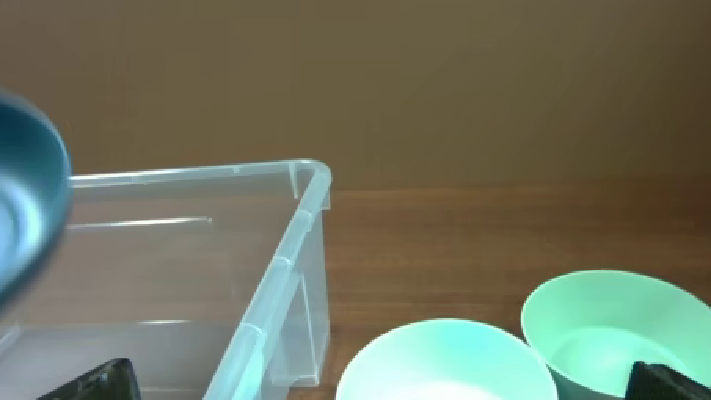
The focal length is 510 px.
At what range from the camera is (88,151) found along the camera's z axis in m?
0.68

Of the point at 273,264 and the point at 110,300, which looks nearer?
the point at 273,264

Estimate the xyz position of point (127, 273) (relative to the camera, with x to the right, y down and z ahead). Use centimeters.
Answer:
(-18.0, 5.9, 42.0)

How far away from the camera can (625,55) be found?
0.53 meters

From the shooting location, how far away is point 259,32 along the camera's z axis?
1.899ft

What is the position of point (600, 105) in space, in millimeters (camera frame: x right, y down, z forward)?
(277, -107, 554)

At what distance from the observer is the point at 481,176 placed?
0.61 m

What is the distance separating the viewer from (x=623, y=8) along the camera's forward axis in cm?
50.7

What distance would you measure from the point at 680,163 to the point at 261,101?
501 mm

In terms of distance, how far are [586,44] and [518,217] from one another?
0.658ft

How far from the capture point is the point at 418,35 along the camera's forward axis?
55.3cm

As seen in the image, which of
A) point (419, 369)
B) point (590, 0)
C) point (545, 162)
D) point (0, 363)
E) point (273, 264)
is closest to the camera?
point (273, 264)

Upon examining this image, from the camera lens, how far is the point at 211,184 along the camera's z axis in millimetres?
374

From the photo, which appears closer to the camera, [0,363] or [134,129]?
[0,363]

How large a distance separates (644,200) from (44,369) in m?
0.58

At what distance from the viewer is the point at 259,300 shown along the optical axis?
0.23 m

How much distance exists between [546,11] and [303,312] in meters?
0.41

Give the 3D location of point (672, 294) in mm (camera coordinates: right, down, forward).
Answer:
(212, 63, 322)

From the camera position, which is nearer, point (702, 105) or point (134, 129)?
point (702, 105)

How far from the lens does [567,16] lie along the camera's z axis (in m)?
0.52

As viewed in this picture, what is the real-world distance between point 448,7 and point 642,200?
29.8cm

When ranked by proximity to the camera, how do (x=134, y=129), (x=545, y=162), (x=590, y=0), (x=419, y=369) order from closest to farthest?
(x=419, y=369)
(x=590, y=0)
(x=545, y=162)
(x=134, y=129)

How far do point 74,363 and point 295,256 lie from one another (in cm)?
25.1
